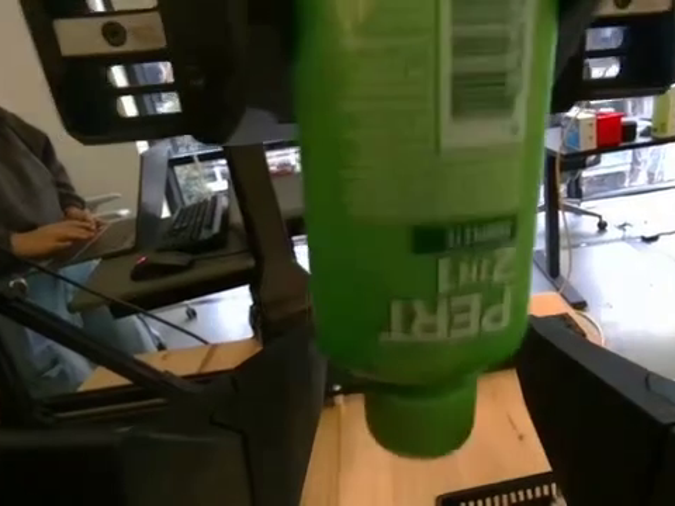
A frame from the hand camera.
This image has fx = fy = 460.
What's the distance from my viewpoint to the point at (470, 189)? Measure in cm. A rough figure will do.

I'd estimate 6 cm.

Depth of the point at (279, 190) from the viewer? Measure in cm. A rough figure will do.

The depth is 113 cm.

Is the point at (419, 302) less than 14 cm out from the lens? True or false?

True.

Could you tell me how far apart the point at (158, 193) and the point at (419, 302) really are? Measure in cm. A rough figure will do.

It's about 130 cm.

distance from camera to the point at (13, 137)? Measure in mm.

Estimated at 1359 mm.

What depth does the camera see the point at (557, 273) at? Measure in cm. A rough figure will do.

About 243 cm.

